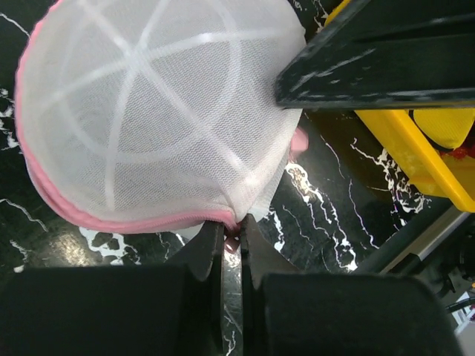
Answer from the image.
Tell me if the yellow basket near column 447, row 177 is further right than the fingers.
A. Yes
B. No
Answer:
A. Yes
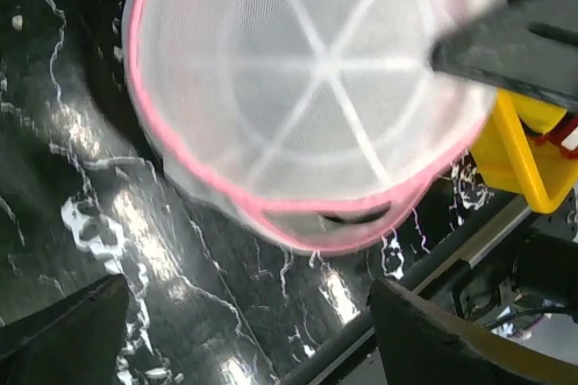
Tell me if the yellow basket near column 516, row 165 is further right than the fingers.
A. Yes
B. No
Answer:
A. Yes
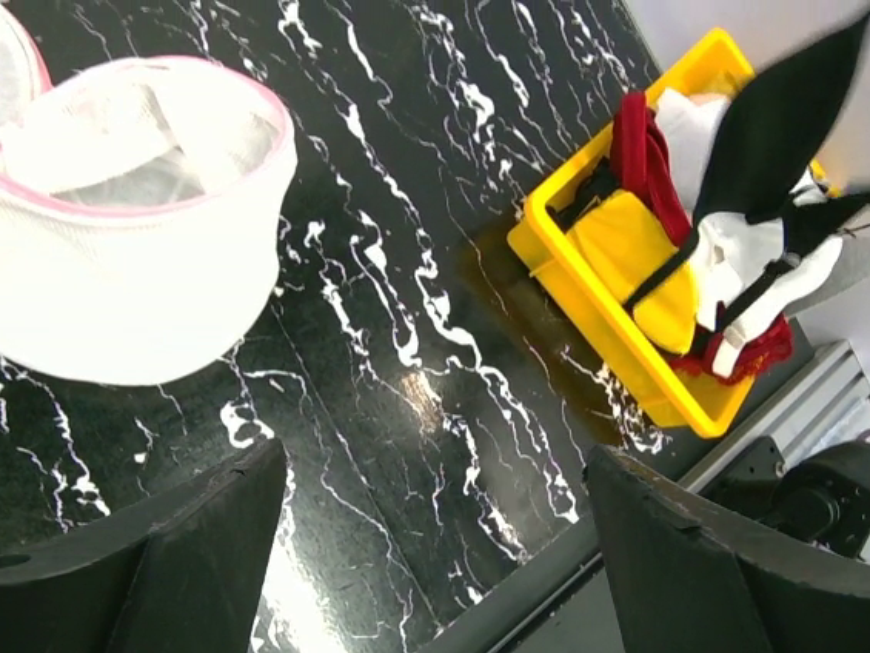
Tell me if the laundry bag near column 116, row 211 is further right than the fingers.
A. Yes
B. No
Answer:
B. No
